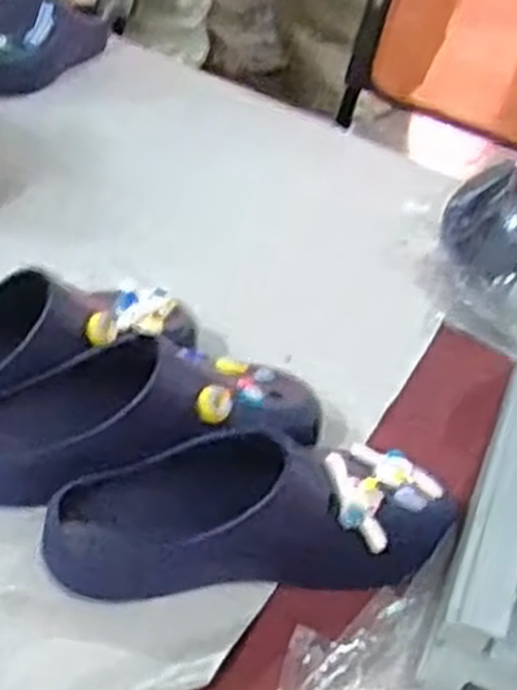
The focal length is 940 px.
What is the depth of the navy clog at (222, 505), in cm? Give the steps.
Edge pixels: (42, 523), (456, 502)
True span ~ 26.1 cm
Apparent span = sqrt((456 - 42)**2 + (523 - 502)**2) = 415 px
Depth = focal length * true span / apparent span = 940 * 26.1 / 415 = 59.1 cm
